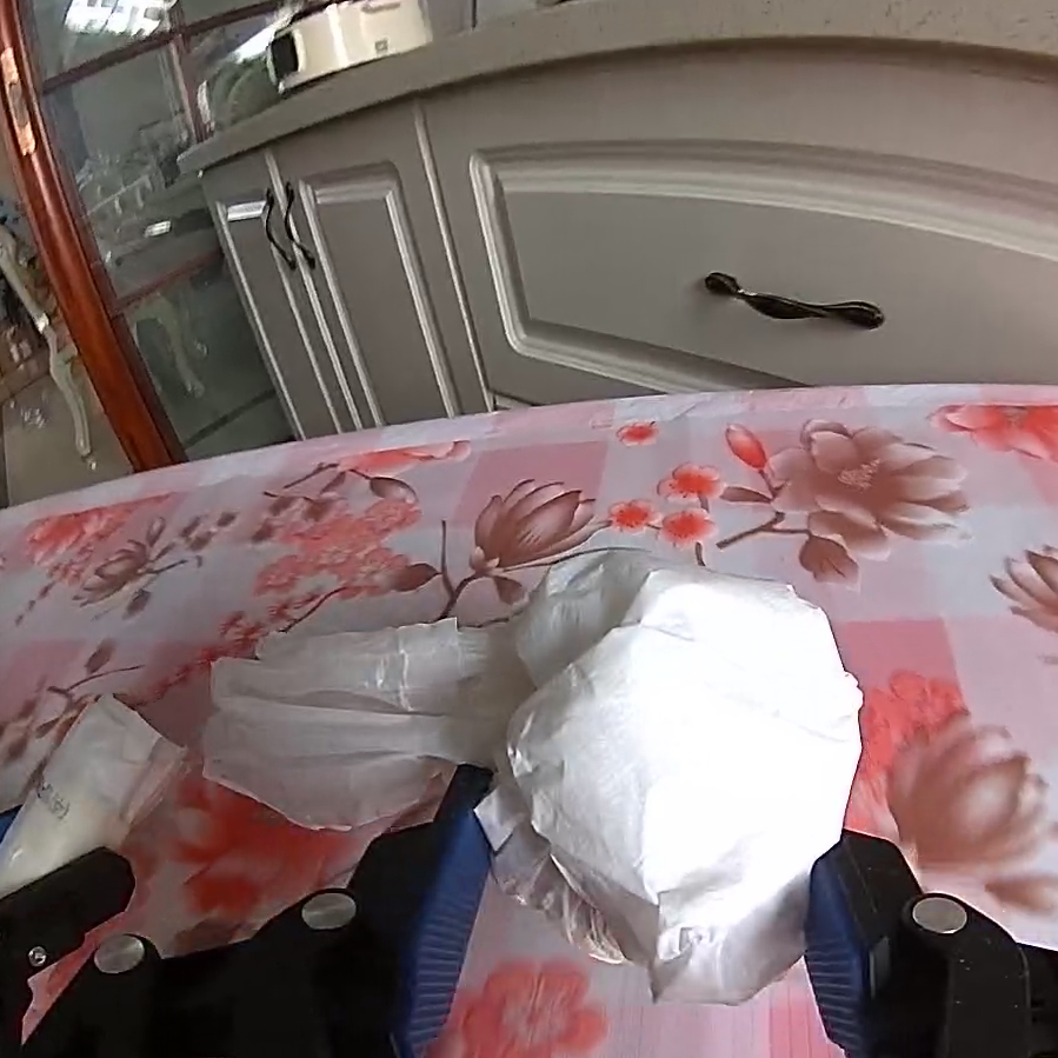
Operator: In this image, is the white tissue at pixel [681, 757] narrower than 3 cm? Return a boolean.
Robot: False
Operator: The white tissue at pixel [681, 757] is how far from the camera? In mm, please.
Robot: 90 mm.
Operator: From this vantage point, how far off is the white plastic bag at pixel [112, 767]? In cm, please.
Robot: 14.9 cm.
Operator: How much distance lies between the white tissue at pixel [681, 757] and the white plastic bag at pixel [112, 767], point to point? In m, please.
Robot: 0.154 m.
